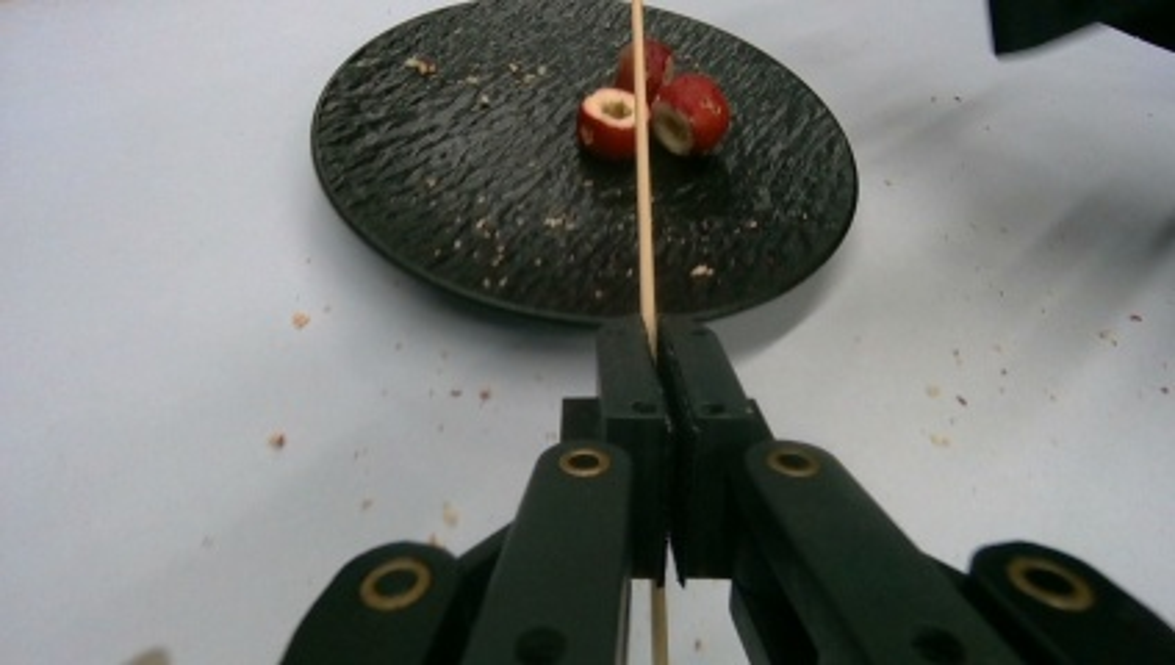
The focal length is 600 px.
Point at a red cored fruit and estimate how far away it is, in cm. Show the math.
Pixel: (691, 109)
Edge pixels: (691, 73), (691, 153)
Size in the image = 153 - 73 = 80 px
Actual size: about 3.0 cm
Depth = focal length * actual size / size in the image = 600 * 3.0 / 80 = 22.5 cm
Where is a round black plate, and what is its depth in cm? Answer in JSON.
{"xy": [464, 184], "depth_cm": 22.1}
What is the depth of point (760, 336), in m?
0.206
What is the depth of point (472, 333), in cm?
19.4
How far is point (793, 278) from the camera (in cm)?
19.3
